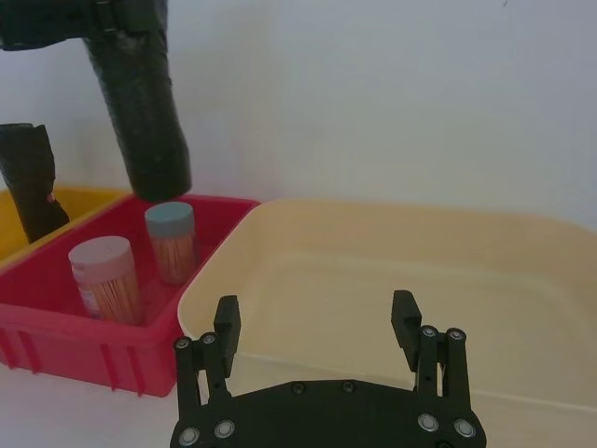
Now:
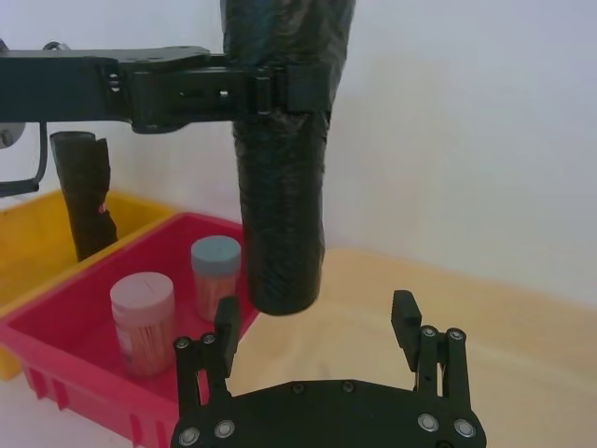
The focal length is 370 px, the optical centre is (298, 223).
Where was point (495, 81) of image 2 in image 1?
[394, 23]
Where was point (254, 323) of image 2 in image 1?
[210, 260]
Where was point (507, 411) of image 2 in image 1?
[450, 311]
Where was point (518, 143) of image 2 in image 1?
[423, 76]
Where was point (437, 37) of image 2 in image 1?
out of view
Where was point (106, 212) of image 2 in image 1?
[56, 201]
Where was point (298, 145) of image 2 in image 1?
moved
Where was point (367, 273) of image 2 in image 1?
[315, 219]
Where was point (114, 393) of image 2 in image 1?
[83, 330]
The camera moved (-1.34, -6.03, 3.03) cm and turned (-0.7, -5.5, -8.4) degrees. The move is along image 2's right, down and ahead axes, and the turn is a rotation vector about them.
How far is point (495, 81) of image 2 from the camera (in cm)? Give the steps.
In image 1: (394, 23)
Lens distortion: small
Corrected for the turn = (394, 23) rotated by (0.7, 5.5, 8.4) degrees = (464, 30)
Shift in y = 30 - 81 = -51 px
Pixels from centre = 30 - 223 = -193 px
Depth = (focal length · move down - pixels from centre · move ahead) / shift = (370 · (-6.03) - (-193) · 3.03) / (-51) = (-2231.1 - (-584.79)) / (-51) = -1646.31 / (-51) = 32.3 cm
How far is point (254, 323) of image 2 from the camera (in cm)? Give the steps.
In image 1: (210, 260)
Lens distortion: small
Corrected for the turn = (210, 260) rotated by (0.7, 5.5, 8.4) degrees = (243, 244)
Shift in y = 244 - 323 = -79 px
Pixels from centre = 244 - 223 = 21 px
Depth = (focal length · move down - pixels from centre · move ahead) / shift = (370 · (-6.03) - 21 · 3.03) / (-79) = (-2231.1 - 63.63) / (-79) = -2294.73 / (-79) = 29.0 cm
